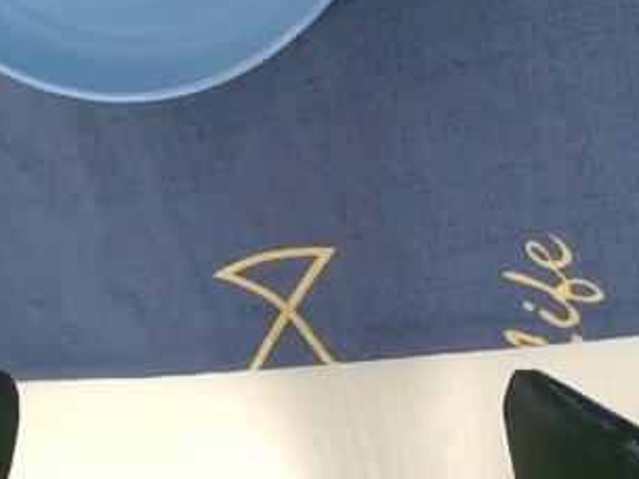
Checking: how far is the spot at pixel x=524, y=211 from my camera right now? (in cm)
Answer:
Around 28.3 centimetres
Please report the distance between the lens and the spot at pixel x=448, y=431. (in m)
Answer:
Around 0.334 metres
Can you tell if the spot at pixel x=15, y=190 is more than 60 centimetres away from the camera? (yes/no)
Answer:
No
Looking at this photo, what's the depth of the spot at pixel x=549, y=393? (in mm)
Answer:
Around 129 millimetres
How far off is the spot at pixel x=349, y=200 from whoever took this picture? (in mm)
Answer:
Around 296 millimetres
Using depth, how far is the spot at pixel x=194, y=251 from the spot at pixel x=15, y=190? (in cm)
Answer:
Around 7.8 centimetres
